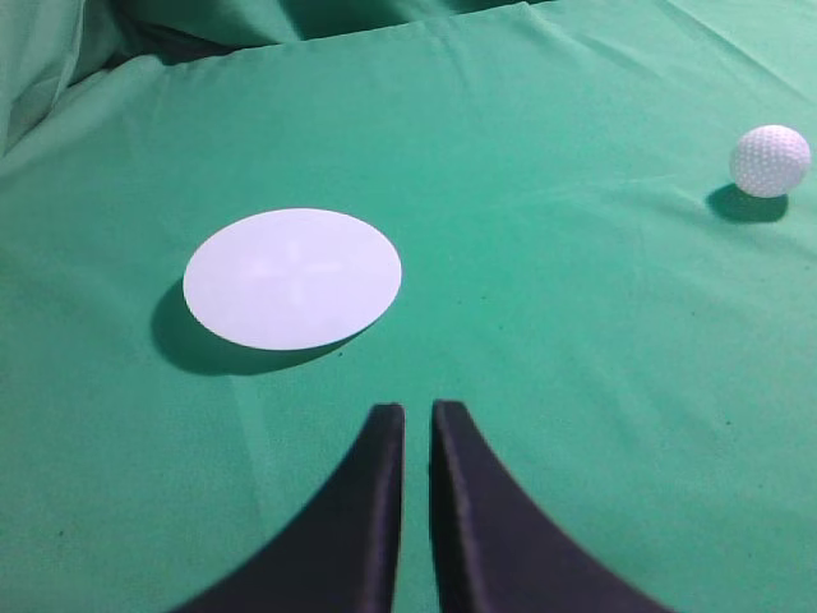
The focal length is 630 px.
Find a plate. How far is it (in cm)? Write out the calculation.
Pixel: (292, 277)
Edges: (184, 279), (401, 279)
Apparent size = 401 - 184 = 217 px
True size ≈ 11.8 cm
Depth = focal length × true size / apparent size = 630 × 11.8 / 217 = 34.3 cm
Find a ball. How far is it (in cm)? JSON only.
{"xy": [770, 161], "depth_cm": 34.3}
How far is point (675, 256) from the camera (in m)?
0.34
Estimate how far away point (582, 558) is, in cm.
7.1
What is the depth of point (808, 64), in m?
0.49
